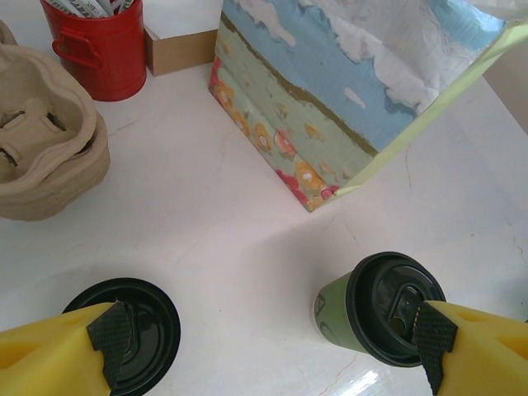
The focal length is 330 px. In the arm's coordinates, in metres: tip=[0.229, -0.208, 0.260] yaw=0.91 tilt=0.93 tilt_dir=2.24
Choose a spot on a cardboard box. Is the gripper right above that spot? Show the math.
Cardboard box: at (177, 49)
Spot straight below the gripper: (193, 341)
Error right in the image ~ -0.050 m
Error up in the image ~ 0.321 m
Image right, in the arm's axes = (cos(yaw), sin(yaw)) = (cos(0.91), sin(0.91)) = (0.614, 0.790)
Image up, in the arm's axes = (-sin(yaw), cos(yaw)) = (-0.790, 0.614)
Move = error right * image right + error up * image up = -0.050 * (0.614, 0.790) + 0.321 * (-0.790, 0.614) = (-0.284, 0.158) m
Target = tip + move = (0.229, -0.208) + (-0.284, 0.158) = (-0.055, -0.050) m
Distance to move = sqrt((-0.284)**2 + 0.158**2) = 0.325 m
Lined up (within 0.02 m)? 0.325 >= 0.02, so no
